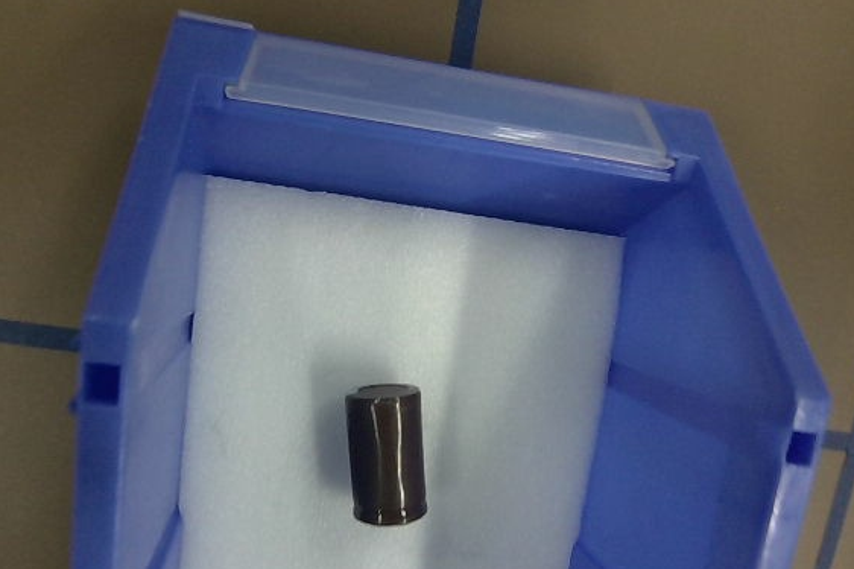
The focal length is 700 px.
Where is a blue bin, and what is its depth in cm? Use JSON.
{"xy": [687, 375], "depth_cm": 25.9}
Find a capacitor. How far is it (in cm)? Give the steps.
Position in the image: (385, 452)
Endpoints: (382, 385), (391, 525)
Size in the image = sqrt((391 - 382)^2 + (525 - 385)^2) = 140 px
Physical size ≈ 5.5 cm
Distance from the camera = focal length * physical size / size in the image = 700 * 5.5 / 140 = 27.5 cm
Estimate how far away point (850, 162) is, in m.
0.332
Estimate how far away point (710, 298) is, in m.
0.250
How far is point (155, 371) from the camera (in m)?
0.211
